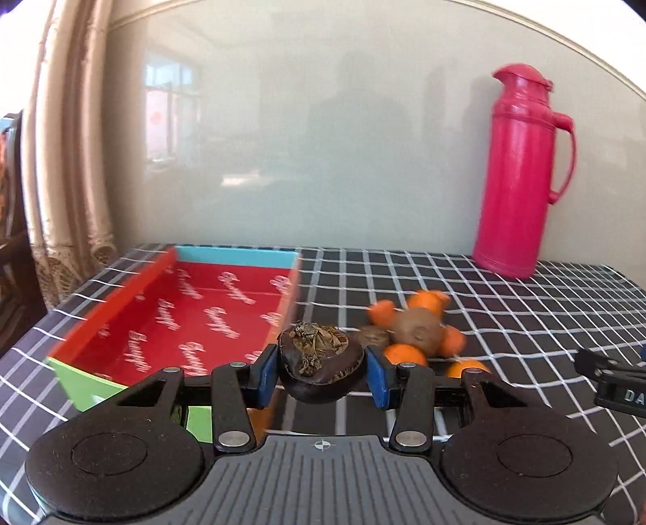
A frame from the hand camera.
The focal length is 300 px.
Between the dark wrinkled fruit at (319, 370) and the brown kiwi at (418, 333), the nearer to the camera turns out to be the dark wrinkled fruit.
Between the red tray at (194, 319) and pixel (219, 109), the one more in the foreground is the red tray at (194, 319).
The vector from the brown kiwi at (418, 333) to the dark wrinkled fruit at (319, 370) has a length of 13.6cm.
